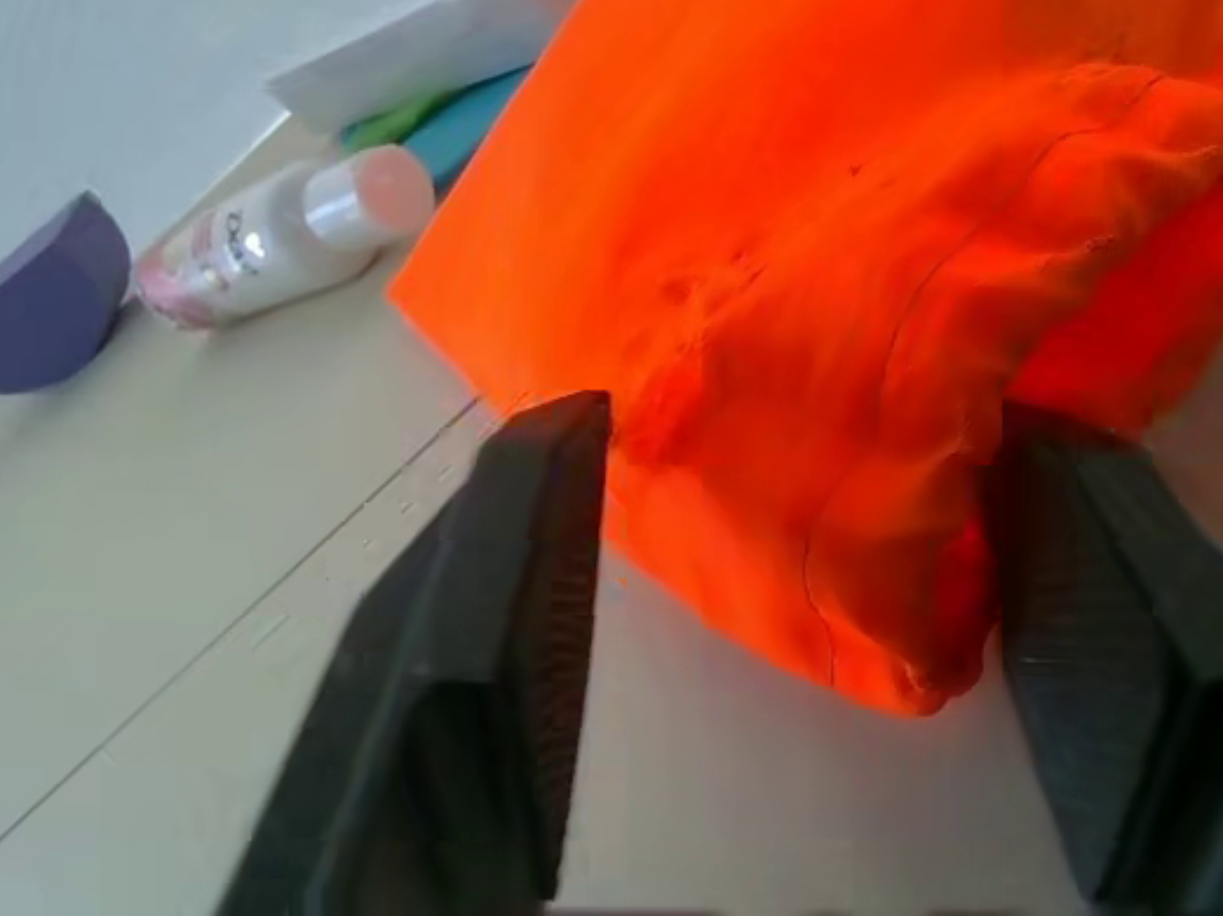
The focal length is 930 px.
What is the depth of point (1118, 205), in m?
0.085
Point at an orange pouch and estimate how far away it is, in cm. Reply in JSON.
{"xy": [902, 34], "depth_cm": 12.4}
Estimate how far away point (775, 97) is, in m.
0.134
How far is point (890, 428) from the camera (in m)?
0.083
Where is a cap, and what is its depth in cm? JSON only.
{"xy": [369, 200], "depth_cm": 26.8}
